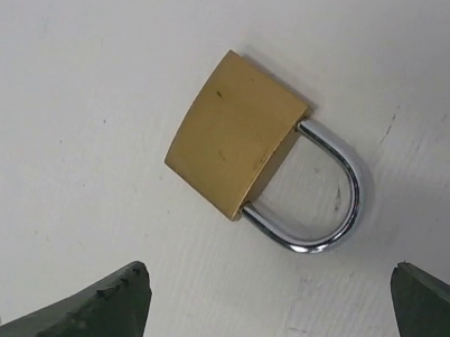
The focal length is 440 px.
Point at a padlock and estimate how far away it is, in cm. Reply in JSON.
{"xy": [243, 122], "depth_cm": 20.4}
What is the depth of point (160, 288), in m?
0.250
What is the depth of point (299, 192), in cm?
21.3
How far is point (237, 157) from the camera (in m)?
0.206
